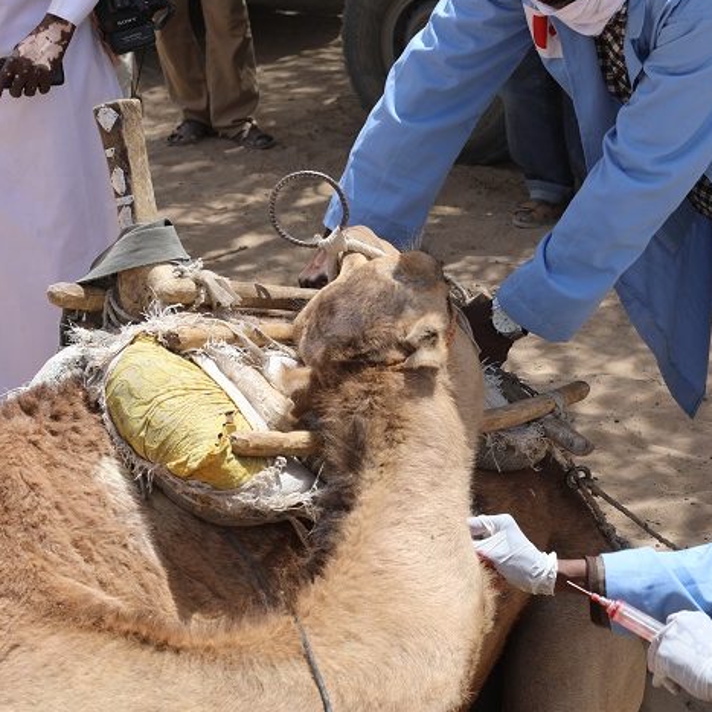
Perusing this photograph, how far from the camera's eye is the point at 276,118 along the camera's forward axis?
894 centimetres

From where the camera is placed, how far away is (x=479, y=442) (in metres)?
3.53

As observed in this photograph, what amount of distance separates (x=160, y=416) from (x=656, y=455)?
2716mm

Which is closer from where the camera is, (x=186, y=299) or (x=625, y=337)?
(x=186, y=299)

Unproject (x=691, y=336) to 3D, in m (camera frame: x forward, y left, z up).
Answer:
(4.36, -1.02, 0.06)

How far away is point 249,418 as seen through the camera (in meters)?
3.10

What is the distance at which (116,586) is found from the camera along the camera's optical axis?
2961 millimetres

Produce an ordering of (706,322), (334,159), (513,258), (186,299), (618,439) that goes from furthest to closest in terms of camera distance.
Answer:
(334,159) > (513,258) > (618,439) > (706,322) > (186,299)

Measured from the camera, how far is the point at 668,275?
4.28 m

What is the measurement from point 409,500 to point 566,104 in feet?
14.0

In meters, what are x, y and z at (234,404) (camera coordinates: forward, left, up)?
(3.11, 0.26, -0.11)

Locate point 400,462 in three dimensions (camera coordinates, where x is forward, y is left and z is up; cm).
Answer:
(303, -9, -23)

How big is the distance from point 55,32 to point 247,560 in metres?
2.09

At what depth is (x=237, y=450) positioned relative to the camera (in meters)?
2.97

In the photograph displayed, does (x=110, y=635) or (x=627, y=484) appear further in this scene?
(x=627, y=484)

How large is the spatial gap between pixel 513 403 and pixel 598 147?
88cm

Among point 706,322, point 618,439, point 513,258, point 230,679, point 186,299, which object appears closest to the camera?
point 230,679

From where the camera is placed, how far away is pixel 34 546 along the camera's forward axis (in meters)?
2.90

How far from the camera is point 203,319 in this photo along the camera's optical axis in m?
3.34

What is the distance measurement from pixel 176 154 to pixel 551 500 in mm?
5265

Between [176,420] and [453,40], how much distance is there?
1.71 meters

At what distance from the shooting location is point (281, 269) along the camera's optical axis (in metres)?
6.88

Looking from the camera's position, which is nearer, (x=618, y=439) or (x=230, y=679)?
(x=230, y=679)
